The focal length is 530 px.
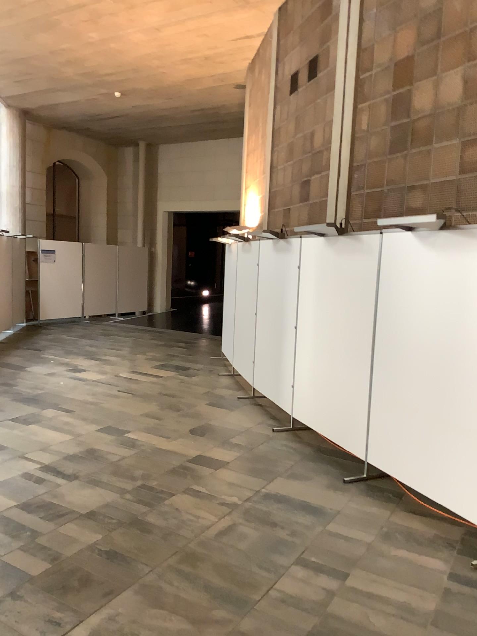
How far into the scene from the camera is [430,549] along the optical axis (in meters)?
3.13

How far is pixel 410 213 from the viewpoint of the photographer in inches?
161

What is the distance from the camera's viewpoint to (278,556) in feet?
9.91

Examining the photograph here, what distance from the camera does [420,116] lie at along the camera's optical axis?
13.1 ft

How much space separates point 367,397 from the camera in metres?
4.16

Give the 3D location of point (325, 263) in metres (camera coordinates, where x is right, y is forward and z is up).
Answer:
(0.79, 4.73, 0.43)

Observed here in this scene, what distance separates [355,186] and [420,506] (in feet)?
8.90

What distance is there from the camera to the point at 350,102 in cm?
478

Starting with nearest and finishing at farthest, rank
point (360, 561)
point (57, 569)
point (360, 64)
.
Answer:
point (57, 569) < point (360, 561) < point (360, 64)

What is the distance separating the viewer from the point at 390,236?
3920 millimetres

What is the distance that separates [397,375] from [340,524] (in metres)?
1.13

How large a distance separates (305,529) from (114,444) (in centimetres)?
197

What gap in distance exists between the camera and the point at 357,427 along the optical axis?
429cm

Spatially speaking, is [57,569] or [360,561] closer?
[57,569]

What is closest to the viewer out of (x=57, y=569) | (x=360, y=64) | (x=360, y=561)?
(x=57, y=569)

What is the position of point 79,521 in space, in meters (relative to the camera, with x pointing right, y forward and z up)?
(-0.99, 3.30, -1.32)

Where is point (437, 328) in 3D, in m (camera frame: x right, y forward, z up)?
(1.32, 3.48, -0.11)

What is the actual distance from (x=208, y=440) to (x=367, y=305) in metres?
1.92

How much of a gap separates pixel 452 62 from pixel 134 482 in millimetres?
3772

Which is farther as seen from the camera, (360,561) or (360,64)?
(360,64)

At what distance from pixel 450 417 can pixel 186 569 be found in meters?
1.87

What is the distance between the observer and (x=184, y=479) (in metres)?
3.97
